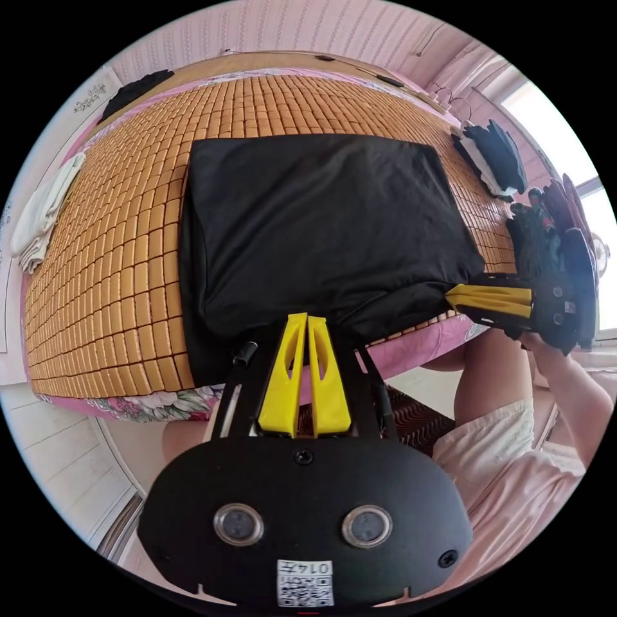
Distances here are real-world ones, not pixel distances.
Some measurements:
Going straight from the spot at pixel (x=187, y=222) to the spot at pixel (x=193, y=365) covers 0.189 m.
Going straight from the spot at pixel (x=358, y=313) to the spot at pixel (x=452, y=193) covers 0.380 m.
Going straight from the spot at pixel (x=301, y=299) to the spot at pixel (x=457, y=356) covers 0.529 m.
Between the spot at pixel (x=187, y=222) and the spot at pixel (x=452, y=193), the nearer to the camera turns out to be the spot at pixel (x=187, y=222).
